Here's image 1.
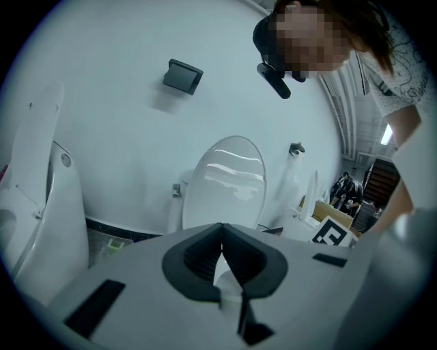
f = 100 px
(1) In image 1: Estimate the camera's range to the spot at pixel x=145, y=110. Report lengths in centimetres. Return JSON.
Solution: {"value_cm": 40.8}
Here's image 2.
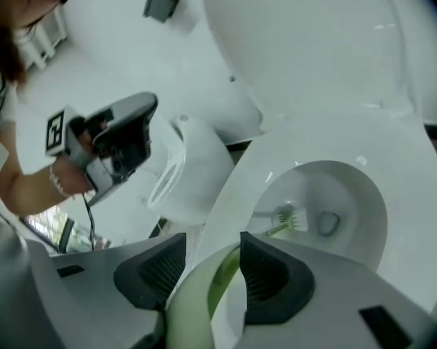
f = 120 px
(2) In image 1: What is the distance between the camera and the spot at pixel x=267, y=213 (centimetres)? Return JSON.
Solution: {"value_cm": 103.2}
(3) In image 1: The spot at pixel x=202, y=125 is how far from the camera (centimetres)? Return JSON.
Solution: {"value_cm": 54.3}
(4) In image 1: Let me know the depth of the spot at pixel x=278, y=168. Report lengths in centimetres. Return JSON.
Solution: {"value_cm": 90.0}
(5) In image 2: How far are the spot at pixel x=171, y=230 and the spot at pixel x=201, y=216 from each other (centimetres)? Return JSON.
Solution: {"value_cm": 57.0}
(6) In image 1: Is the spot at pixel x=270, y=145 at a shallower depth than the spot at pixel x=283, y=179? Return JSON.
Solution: {"value": true}
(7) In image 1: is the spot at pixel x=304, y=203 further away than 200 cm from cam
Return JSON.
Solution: {"value": false}
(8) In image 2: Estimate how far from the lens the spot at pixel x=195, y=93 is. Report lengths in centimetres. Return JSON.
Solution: {"value_cm": 76.7}
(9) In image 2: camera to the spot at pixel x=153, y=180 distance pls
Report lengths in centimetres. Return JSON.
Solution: {"value_cm": 129.4}
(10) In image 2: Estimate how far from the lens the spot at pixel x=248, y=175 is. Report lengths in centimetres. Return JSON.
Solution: {"value_cm": 25.2}
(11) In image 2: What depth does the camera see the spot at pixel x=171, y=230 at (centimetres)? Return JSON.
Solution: {"value_cm": 112.0}
